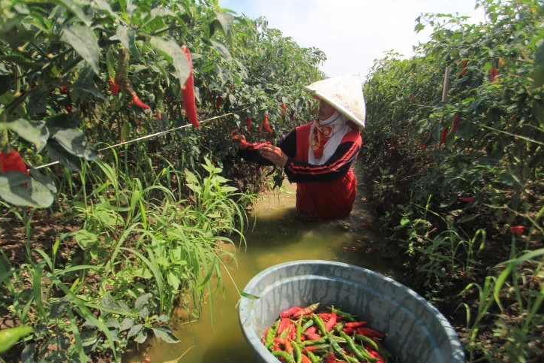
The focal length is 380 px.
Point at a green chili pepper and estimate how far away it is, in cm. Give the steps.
Pixel: (358, 349)
Edge pixels: (340, 334), (376, 361)
Span in the image = √((376 − 340)² + (361 − 334)²) = 45 px
Physical span ≈ 10.5 cm
Depth = focal length × physical span / span in the image = 380 × 10.5 / 45 = 88.7 cm
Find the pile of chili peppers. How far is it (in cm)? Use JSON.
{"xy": [335, 352], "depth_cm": 88.5}
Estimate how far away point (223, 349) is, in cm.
93.1
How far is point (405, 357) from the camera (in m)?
0.895
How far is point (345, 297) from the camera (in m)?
1.012
